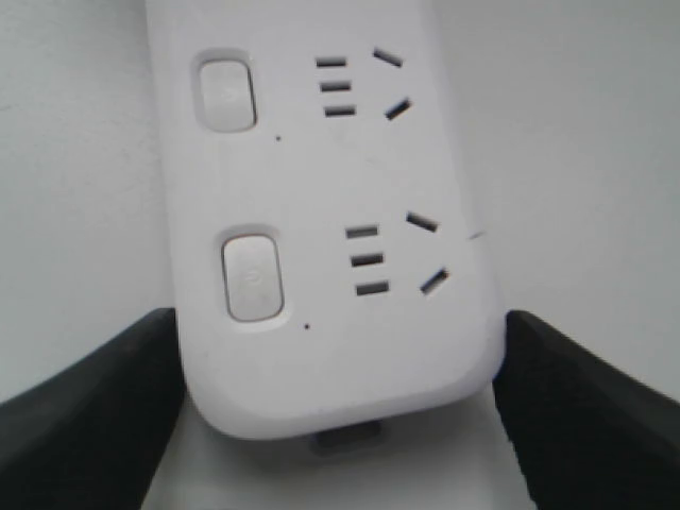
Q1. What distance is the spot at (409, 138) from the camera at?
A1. 11.2 centimeters

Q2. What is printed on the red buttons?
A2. The buttons are white, not red.

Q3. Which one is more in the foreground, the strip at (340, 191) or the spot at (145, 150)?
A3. The strip at (340, 191)

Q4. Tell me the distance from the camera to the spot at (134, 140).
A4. 13.6 centimeters

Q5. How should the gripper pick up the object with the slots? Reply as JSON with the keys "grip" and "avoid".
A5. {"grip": "close gently on the two long sides of the casing", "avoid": "pressing the buttons or poking anything into the slots"}

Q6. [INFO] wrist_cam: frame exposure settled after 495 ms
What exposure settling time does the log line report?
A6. The log line reports a settling time of 495 ms.

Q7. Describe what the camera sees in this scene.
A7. A white power strip with rounded corners lies on a plain, pale surface. Its visible part has two groups of dark socket slots, each with a white button beside it. Dark gripper fingers reach in from the lower left and lower right, on either side of its near end.

